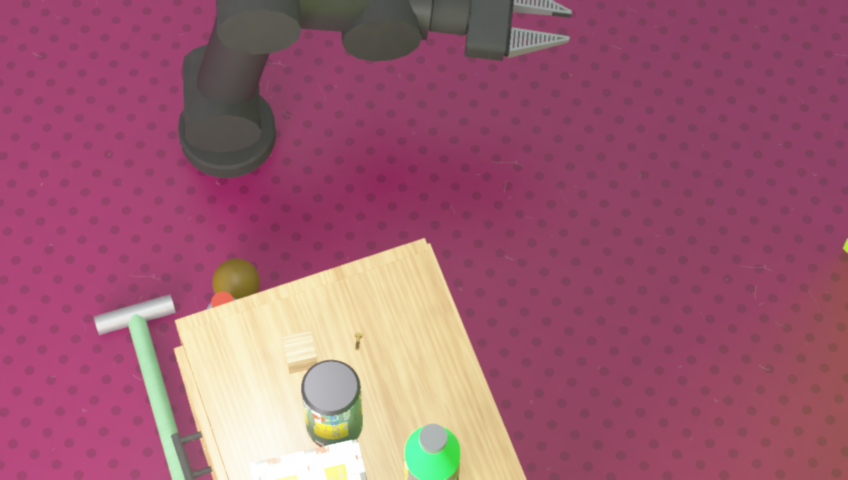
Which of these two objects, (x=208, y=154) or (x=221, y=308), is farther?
(x=208, y=154)

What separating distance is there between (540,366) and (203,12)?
2.500 ft

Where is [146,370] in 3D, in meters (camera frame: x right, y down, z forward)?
(-0.382, 0.180, 2.658)

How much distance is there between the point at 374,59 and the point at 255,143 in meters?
0.257

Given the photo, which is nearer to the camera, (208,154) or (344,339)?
(344,339)

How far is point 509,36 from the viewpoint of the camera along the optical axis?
2623mm

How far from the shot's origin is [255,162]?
279.8cm

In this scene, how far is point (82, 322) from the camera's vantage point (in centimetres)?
271.4

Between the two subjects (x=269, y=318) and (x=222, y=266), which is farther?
(x=222, y=266)

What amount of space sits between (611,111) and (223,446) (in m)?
0.930

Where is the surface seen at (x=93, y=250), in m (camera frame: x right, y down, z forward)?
(-0.473, 0.015, 2.762)

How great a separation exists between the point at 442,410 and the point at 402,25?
0.591 m

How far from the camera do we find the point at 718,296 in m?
2.737

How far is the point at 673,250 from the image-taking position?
9.081 feet

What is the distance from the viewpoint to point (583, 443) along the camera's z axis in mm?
2641

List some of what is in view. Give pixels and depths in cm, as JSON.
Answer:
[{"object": "can", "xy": [332, 403], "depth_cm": 210.8}, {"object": "block", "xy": [299, 351], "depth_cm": 222.9}]

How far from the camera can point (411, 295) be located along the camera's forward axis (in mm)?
2298

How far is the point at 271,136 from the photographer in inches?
110.47
